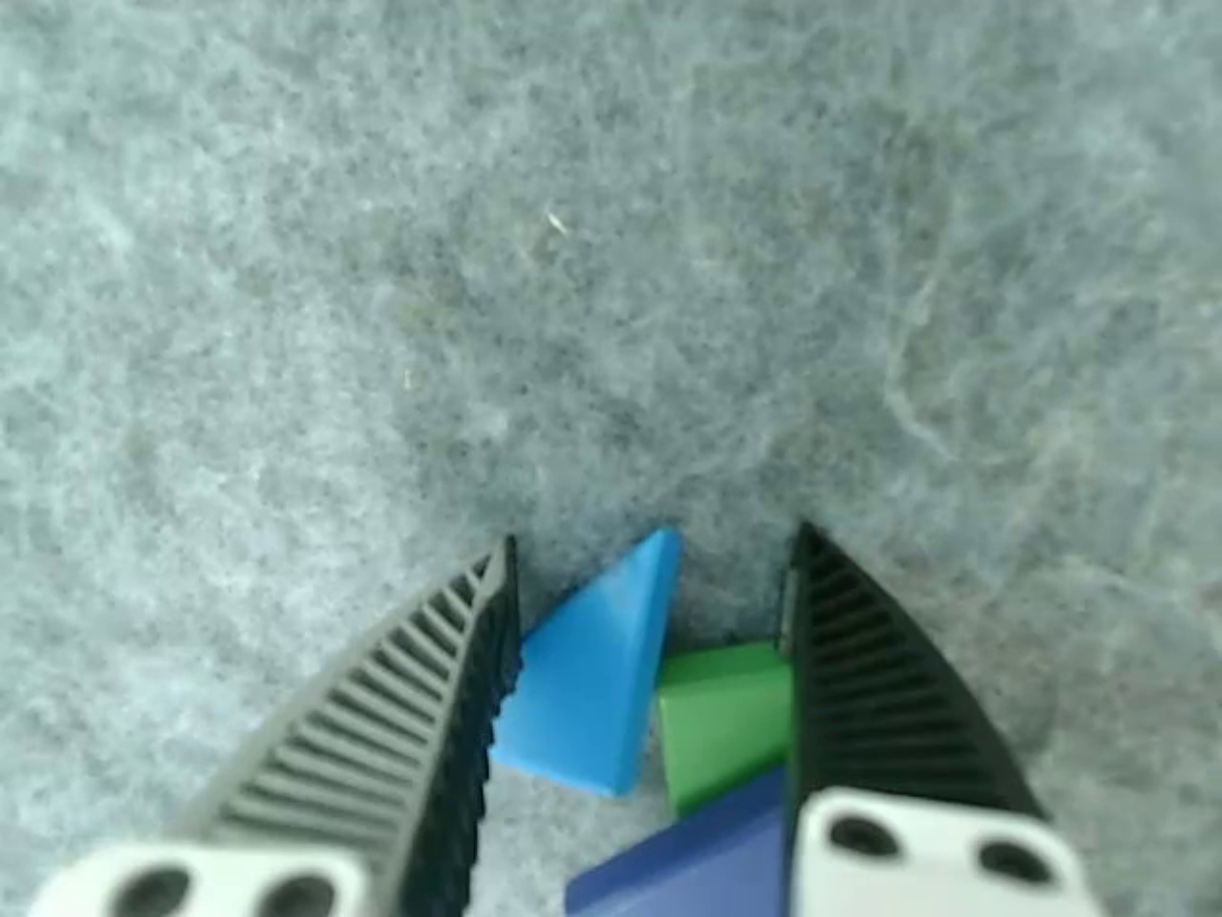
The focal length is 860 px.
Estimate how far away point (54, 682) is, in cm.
12.3
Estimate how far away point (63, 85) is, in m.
0.098
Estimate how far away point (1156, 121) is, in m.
0.098
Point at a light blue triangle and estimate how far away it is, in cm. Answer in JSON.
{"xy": [575, 721], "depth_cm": 11.6}
